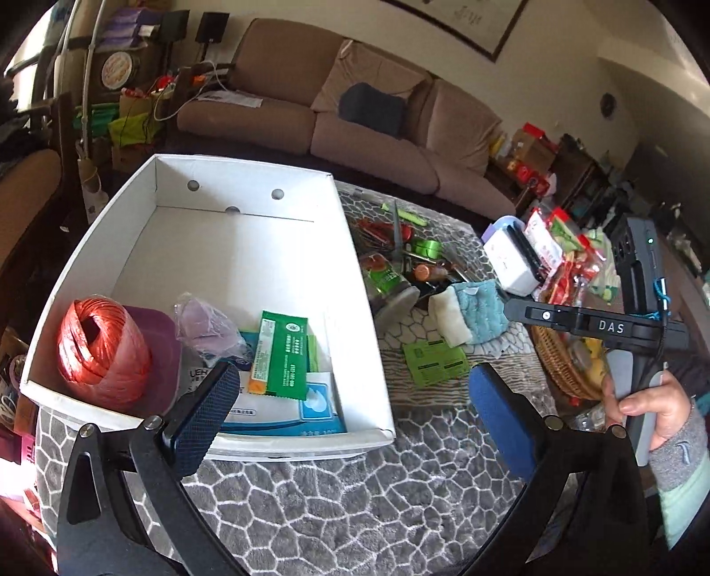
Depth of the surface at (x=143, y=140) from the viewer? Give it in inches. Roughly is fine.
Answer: Somewhere near 34 inches.
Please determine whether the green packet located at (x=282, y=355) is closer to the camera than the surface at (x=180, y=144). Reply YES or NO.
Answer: YES
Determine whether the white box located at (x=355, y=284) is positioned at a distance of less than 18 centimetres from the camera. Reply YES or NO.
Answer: NO
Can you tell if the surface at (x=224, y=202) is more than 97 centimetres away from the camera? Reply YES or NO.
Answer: NO
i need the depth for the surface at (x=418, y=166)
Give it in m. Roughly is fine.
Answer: Estimated at 1.20 metres.
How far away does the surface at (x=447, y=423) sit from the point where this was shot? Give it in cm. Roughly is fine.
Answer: Estimated at 32 centimetres.
